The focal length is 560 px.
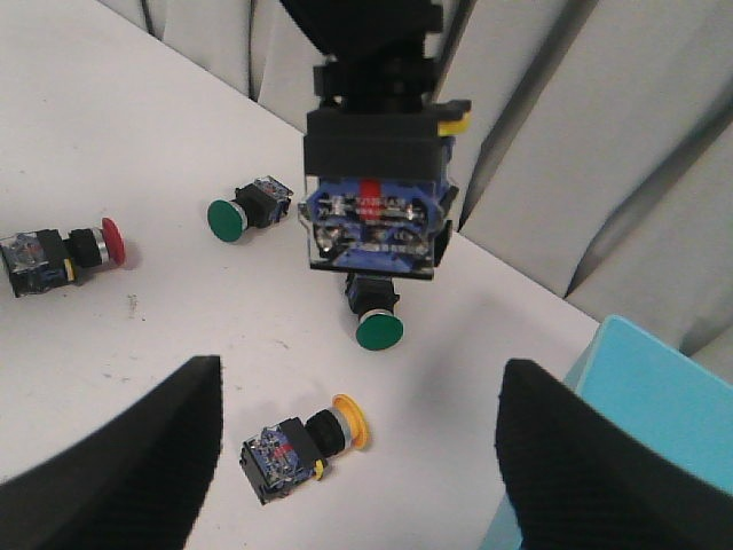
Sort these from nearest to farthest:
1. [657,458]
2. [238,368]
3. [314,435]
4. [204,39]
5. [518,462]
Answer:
[657,458], [518,462], [314,435], [238,368], [204,39]

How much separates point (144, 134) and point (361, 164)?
51.2 centimetres

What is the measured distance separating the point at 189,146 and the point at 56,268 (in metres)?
0.226

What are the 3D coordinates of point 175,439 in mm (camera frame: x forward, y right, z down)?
(87, -29, 27)

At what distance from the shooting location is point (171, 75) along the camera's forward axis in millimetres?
679

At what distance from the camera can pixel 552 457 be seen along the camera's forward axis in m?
0.090

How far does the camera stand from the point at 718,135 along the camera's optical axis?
432 millimetres

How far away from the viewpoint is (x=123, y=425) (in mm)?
83

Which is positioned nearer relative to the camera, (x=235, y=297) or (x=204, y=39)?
(x=235, y=297)

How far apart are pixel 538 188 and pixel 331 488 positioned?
0.320 m

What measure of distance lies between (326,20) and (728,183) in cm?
41.0

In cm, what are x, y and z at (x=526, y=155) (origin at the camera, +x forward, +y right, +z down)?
(50.9, 14.7, -9.6)

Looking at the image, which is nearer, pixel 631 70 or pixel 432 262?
pixel 432 262

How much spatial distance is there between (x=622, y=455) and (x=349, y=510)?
323 mm

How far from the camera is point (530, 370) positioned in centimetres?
10.6

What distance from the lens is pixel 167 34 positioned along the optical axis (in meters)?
0.728

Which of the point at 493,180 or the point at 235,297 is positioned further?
the point at 493,180

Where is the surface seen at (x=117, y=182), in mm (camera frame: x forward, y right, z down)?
(527, -228, -73)

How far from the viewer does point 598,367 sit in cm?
44.3

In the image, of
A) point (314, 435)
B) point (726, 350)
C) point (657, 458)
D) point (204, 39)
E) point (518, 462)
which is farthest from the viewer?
point (204, 39)

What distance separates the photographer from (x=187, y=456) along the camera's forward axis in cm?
9.3

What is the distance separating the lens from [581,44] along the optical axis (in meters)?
0.436

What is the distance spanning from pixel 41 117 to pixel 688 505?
0.632 m
